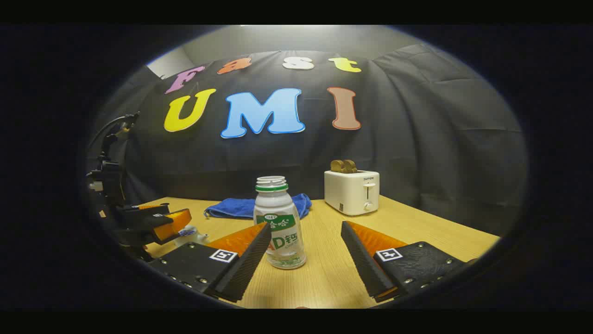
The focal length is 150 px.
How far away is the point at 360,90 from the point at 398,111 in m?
0.251

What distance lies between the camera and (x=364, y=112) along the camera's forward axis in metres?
0.633

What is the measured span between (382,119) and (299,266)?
80.3cm

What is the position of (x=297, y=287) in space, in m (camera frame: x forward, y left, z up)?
(0.170, -0.007, -0.175)

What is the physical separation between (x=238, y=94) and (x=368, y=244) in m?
0.801

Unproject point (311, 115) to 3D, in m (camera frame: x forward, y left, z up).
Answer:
(0.626, -0.085, 0.336)

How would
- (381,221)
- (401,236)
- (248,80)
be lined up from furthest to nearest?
(248,80) → (381,221) → (401,236)

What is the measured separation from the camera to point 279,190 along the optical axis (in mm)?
193

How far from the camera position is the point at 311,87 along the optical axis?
23.85 inches

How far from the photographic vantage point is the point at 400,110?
0.609 meters

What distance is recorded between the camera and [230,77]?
59.5 centimetres

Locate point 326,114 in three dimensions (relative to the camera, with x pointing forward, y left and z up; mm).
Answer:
(627, -157, 350)

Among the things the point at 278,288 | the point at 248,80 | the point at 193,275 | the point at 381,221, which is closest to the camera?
the point at 193,275

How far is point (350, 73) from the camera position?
59.9 cm

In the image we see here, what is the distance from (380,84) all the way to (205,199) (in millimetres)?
1183

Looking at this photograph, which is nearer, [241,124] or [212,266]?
[212,266]

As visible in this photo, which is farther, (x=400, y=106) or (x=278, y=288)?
(x=400, y=106)

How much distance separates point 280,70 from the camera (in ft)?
1.932

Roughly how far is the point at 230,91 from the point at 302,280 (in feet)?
2.887

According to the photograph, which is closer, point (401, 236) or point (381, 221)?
point (401, 236)

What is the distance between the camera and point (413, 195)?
667 mm

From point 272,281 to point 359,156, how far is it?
66.6 cm

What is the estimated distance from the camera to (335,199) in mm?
496
